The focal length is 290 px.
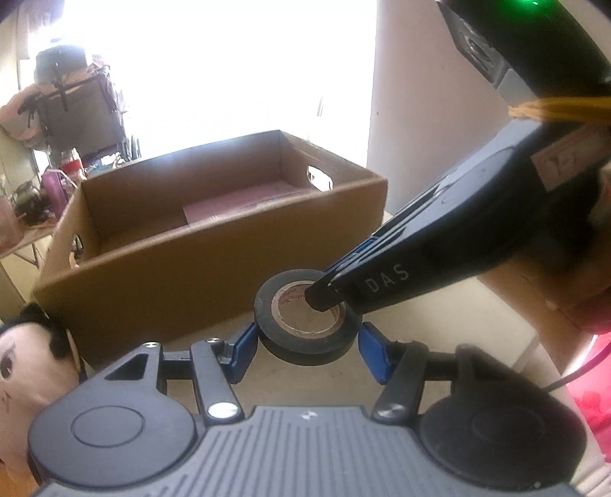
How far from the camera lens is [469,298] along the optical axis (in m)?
0.307

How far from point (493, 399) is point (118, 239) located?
0.513m

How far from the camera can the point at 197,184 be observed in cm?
44.2

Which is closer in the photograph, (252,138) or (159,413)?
(159,413)

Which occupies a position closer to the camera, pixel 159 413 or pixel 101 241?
pixel 159 413

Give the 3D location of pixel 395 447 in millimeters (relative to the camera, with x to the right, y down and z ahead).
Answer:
(18, 40, 48)

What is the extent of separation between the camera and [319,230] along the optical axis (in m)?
0.253

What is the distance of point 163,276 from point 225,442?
0.179 m

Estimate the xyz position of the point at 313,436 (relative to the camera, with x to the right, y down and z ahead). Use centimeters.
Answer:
(0.0, 3.8, 5.3)

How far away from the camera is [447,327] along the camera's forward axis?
0.907 feet

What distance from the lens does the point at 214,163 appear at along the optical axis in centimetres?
43.8

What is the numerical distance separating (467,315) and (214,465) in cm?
31.6

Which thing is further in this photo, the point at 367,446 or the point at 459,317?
the point at 459,317

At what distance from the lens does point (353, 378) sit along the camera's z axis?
0.766 feet

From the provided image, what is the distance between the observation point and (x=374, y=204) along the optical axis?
0.273 m

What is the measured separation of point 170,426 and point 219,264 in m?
0.176

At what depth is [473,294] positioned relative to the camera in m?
0.312

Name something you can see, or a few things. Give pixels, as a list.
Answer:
- tape roll [307, 325]
- box [214, 245]
